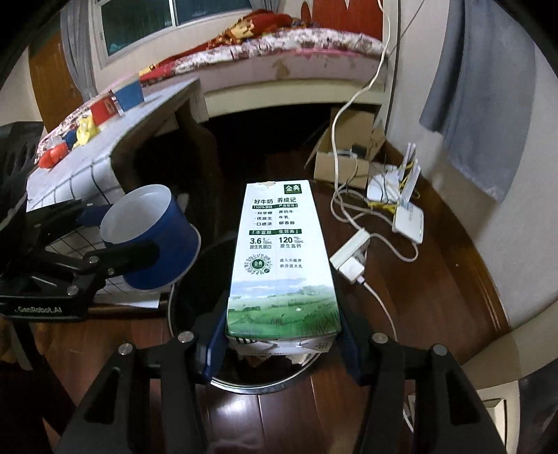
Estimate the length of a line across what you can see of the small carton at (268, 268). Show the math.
Actual size: about 5.1 cm
Edges: (233, 270), (329, 266)
Apparent size = sqrt((329 - 233)^2 + (270 - 266)^2) = 96 px
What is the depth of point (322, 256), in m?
0.116
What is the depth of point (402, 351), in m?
0.063
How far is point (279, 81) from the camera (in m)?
0.589
